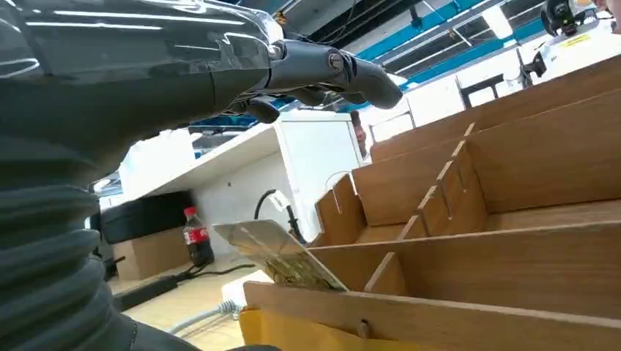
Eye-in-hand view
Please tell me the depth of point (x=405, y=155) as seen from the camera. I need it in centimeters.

24.4 cm.

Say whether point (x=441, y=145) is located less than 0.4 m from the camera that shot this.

Yes.

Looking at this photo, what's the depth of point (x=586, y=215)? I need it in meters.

0.157 m.

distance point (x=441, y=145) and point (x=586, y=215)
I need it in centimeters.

8.9 cm.

